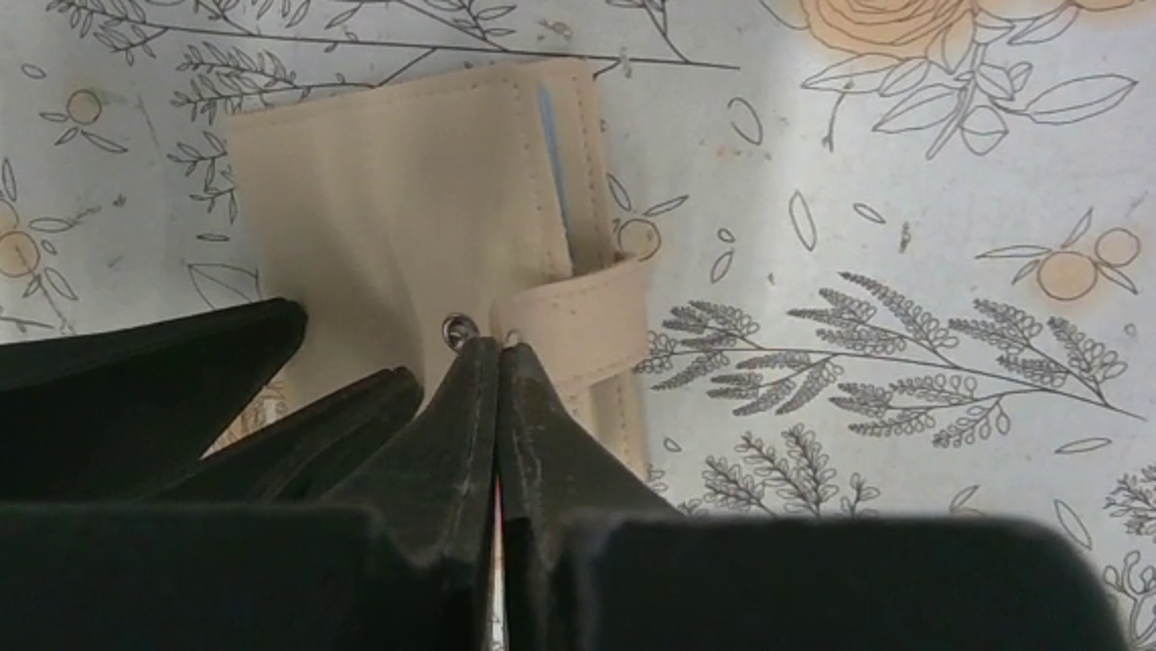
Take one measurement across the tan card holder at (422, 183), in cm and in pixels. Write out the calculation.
True size ≈ 7.0 cm
Opposite edges: (312, 318), (620, 257)
Apparent size = √((620 - 312)² + (318 - 257)²) = 314 px
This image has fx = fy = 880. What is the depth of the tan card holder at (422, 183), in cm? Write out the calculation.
Depth = focal length · true size / apparent size = 880 · 7.0 / 314 = 19.6 cm
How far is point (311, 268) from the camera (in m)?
0.195
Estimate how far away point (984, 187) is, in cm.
18.1
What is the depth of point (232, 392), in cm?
18.6
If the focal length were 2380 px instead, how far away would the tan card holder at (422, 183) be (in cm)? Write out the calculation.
Depth = focal length · true size / apparent size = 2380 · 7.0 / 314 = 53.1 cm
